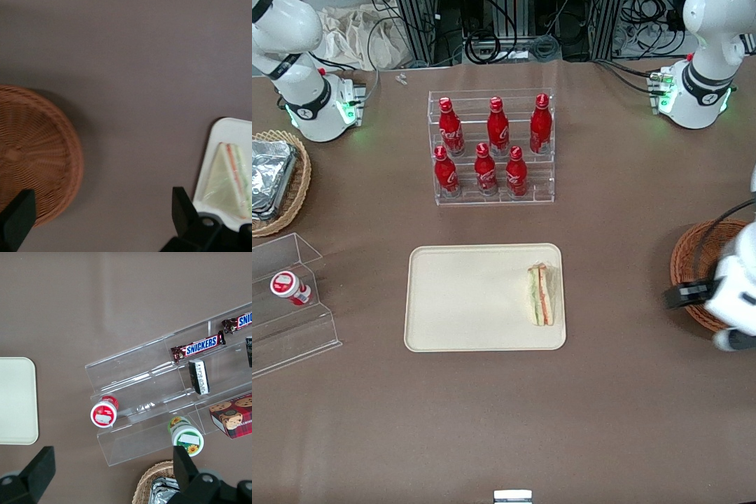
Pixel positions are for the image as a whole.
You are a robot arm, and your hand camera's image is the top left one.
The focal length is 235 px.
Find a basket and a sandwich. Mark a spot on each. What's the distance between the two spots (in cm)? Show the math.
Basket: pixel (3, 150), depth ≈ 47.7 cm
Sandwich: pixel (233, 181), depth ≈ 45.8 cm
Gap in the image plane ≈ 46.4 cm
Depth gap = 47.7 - 45.8 = 1.9 cm
Total distance = sqrt(gap in the image plane^2 + depth gap^2) = sqrt(46.4^2 + 1.9^2) = 46.4 cm
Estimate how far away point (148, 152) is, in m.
0.505
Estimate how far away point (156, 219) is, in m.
0.535
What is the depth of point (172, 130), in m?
0.498
